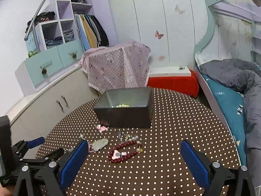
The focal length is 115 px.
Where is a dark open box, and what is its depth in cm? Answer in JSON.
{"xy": [125, 108], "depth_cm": 26.0}
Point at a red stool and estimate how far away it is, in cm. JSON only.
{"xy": [173, 82], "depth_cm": 135.9}
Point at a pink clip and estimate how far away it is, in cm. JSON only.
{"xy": [101, 128], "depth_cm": 30.7}
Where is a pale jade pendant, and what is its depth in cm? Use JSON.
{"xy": [100, 144], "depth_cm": 25.7}
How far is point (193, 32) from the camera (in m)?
1.16
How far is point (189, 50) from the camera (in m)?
1.34
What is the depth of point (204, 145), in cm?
20.9
